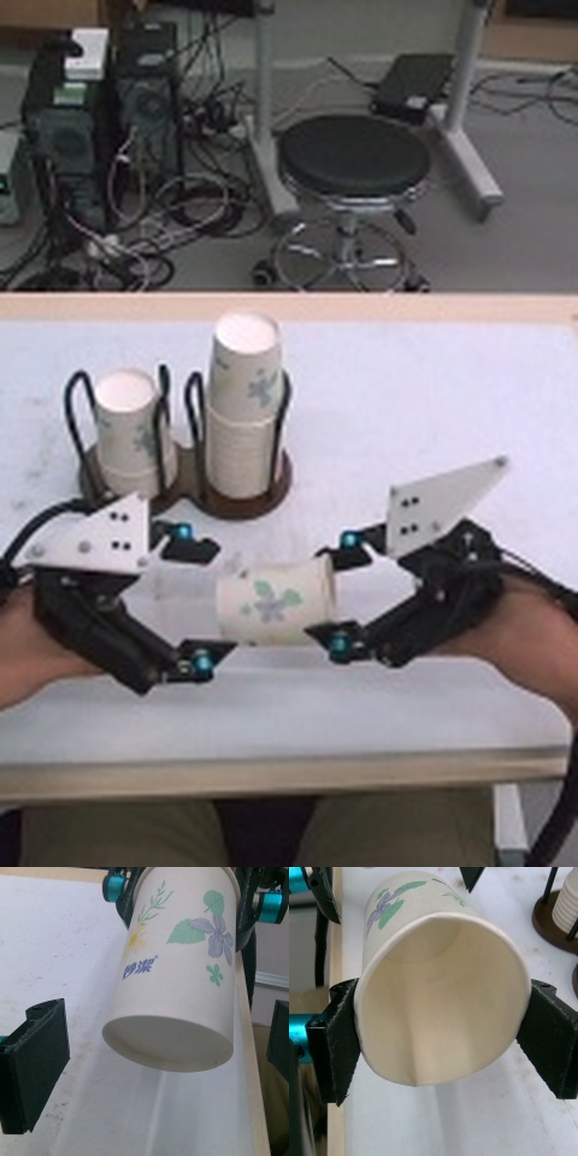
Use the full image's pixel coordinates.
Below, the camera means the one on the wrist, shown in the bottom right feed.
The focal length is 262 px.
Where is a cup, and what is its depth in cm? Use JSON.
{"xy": [441, 988], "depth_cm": 13.0}
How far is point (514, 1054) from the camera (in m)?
0.216
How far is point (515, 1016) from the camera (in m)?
0.094
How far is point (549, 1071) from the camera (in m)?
0.084
